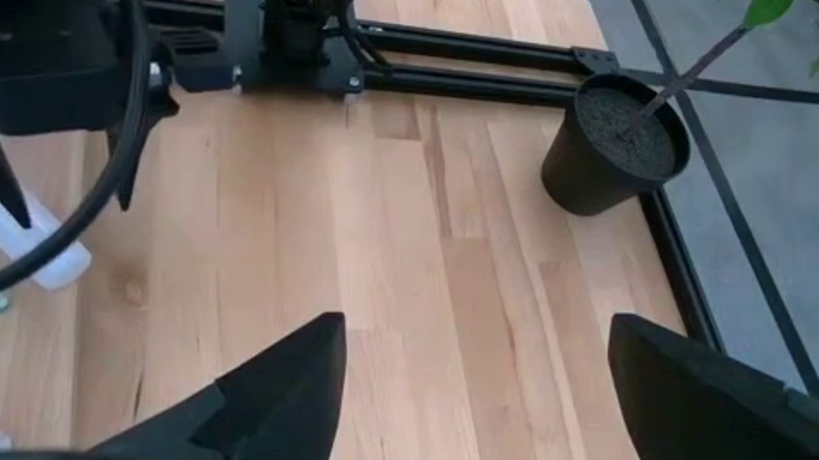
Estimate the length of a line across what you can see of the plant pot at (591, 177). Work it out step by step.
True size ≈ 11.1 cm
Edges: (580, 88), (633, 194)
Apparent size = √((633 - 580)² + (194 - 88)²) = 119 px
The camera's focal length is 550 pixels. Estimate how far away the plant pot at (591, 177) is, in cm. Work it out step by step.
Depth = focal length × true size / apparent size = 550 × 11.1 / 119 = 51.3 cm
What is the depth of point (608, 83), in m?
0.53
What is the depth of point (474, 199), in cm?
54.0
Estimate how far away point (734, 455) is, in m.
0.07
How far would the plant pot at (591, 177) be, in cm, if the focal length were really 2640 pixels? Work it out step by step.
Depth = focal length × true size / apparent size = 2640 × 11.1 / 119 = 246.3 cm
